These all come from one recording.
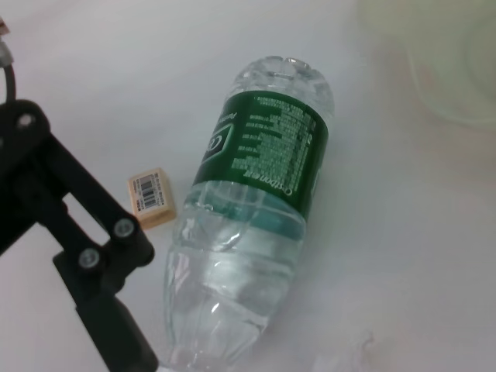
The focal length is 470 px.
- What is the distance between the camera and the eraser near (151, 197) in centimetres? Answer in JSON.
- {"estimate_cm": 26.8}
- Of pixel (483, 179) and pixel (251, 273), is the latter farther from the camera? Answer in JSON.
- {"estimate": false}
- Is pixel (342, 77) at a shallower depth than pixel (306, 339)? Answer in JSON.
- {"estimate": false}
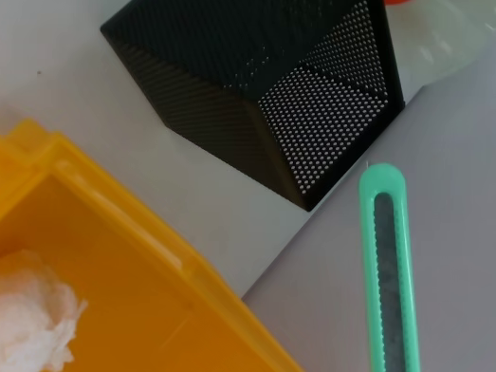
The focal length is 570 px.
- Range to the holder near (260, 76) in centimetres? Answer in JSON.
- {"estimate_cm": 20.7}
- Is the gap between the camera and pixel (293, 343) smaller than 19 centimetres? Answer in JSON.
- {"estimate": false}
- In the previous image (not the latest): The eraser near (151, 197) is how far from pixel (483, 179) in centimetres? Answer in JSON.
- {"estimate_cm": 18.0}
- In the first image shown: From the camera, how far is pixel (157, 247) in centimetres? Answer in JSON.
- {"estimate_cm": 26.5}
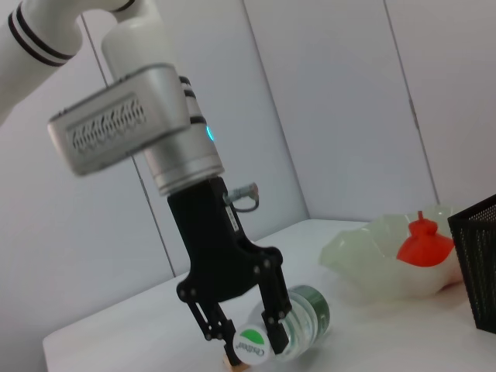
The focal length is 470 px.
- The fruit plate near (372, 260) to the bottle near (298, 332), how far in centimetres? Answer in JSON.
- {"estimate_cm": 25.4}
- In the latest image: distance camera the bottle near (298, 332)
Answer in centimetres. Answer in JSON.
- {"estimate_cm": 43.2}
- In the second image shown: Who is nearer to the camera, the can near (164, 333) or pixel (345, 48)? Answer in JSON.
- {"estimate": "pixel (345, 48)"}
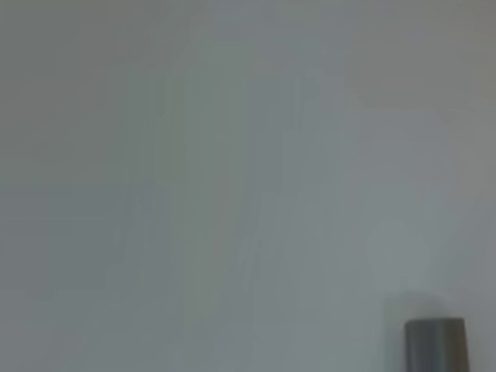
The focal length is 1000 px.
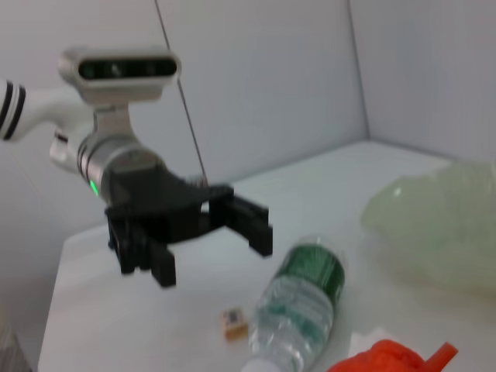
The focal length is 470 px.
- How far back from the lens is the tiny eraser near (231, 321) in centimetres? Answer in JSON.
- {"estimate_cm": 42.0}
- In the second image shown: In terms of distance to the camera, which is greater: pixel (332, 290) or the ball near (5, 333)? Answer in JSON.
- {"estimate": "pixel (332, 290)"}
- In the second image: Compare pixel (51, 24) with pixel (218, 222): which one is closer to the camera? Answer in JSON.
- {"estimate": "pixel (51, 24)"}
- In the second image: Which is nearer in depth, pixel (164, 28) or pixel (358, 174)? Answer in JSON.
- {"estimate": "pixel (164, 28)"}
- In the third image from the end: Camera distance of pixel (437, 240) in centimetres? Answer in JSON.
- {"estimate_cm": 54.3}
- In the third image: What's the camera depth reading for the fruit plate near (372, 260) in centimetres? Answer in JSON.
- {"estimate_cm": 65.2}
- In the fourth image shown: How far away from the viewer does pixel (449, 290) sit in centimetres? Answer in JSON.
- {"estimate_cm": 20.7}
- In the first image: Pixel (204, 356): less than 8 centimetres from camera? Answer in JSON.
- {"estimate": false}
